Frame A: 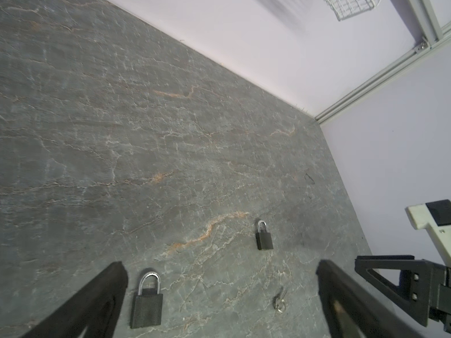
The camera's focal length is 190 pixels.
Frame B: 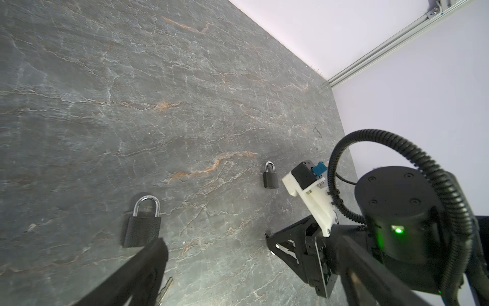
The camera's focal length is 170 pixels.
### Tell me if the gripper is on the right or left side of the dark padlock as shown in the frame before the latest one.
Right

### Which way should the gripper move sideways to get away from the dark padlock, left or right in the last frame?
Right

